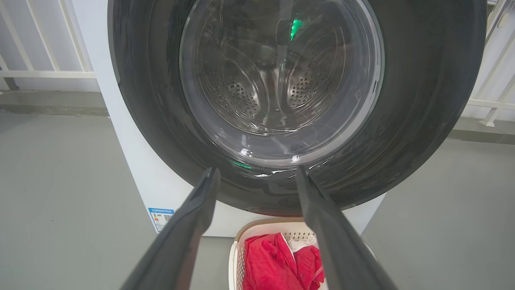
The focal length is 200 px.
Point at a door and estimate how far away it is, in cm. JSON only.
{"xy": [257, 168], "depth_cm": 40.5}
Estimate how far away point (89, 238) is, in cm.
56.8
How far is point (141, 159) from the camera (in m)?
0.444
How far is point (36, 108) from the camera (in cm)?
104.0
